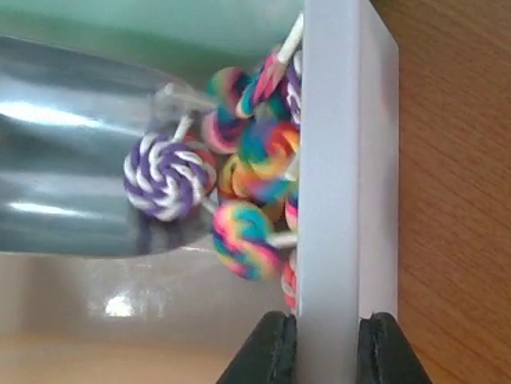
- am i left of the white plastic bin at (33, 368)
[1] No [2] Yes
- [1] No
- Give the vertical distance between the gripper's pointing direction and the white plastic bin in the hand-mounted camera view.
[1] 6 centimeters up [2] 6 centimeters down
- [2] 6 centimeters down
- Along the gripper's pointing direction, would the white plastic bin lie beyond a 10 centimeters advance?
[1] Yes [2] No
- [2] No
